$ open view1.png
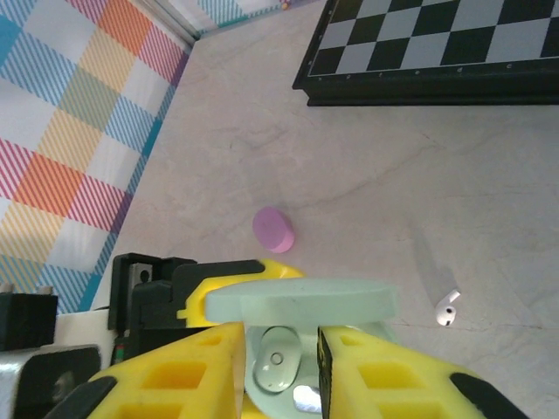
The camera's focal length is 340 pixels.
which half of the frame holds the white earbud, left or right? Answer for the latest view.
Right.
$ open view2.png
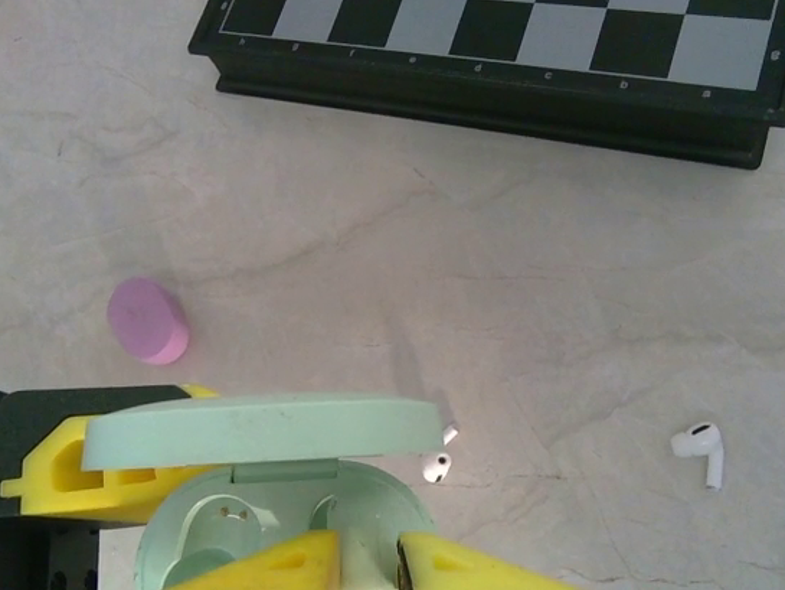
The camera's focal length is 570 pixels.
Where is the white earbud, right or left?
Right.
